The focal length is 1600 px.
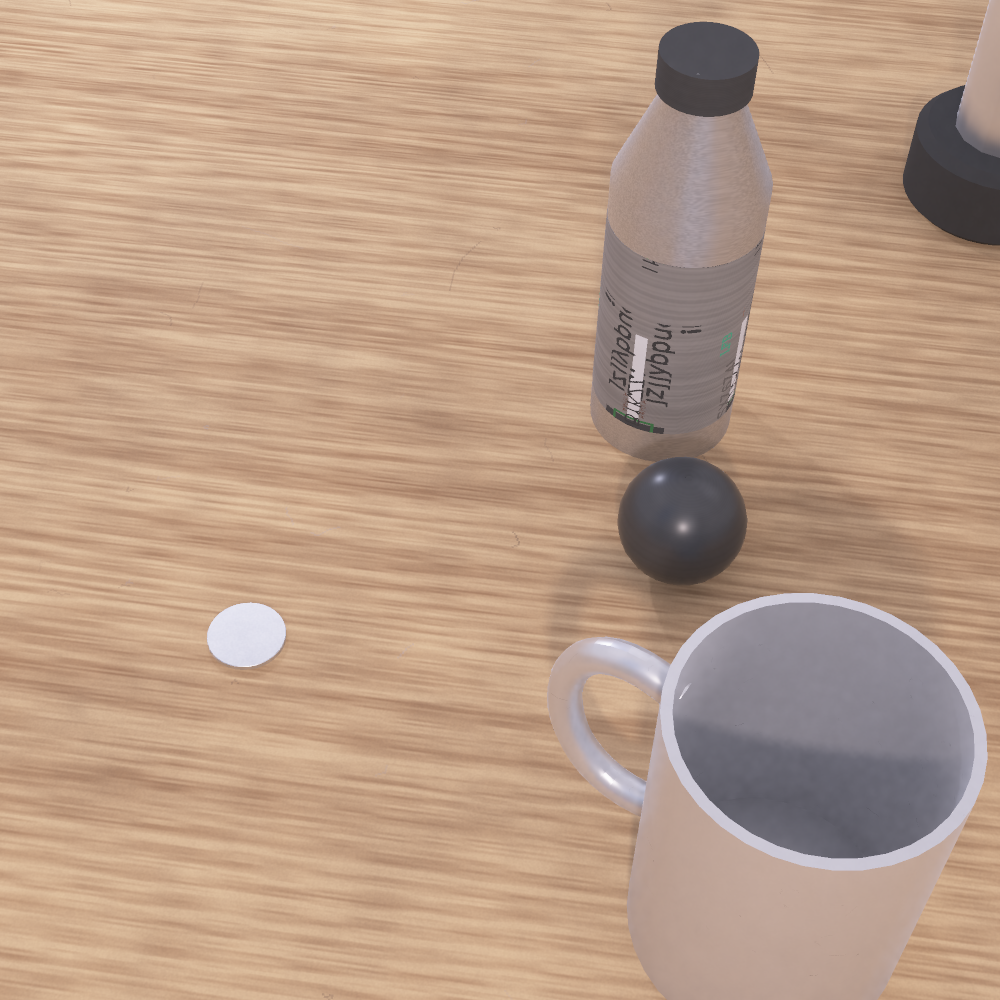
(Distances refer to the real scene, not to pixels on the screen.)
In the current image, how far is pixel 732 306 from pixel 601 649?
15.8 centimetres

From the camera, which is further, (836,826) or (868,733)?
(836,826)

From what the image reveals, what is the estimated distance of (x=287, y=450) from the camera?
57.7 centimetres

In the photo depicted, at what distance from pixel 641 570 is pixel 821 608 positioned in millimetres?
126

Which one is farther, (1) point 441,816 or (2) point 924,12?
(2) point 924,12

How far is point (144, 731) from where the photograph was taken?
499mm

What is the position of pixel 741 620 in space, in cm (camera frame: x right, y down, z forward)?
(6.2, 3.1, 40.7)

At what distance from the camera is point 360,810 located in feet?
1.582

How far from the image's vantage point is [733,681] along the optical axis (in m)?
0.430

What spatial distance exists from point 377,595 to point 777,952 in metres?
0.196

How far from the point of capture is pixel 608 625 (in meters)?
0.529

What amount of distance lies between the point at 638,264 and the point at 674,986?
0.729ft

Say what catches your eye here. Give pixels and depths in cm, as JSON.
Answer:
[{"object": "ball", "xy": [682, 521], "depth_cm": 50.9}, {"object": "coin", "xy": [246, 636], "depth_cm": 52.1}]

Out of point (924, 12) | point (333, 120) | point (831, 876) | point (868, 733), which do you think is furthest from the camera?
point (924, 12)

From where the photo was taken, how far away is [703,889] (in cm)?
39.0

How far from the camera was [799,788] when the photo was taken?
47.4 cm

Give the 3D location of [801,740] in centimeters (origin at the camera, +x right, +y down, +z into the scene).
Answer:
(8.6, 6.9, 45.6)

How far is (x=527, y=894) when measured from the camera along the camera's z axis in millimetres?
465
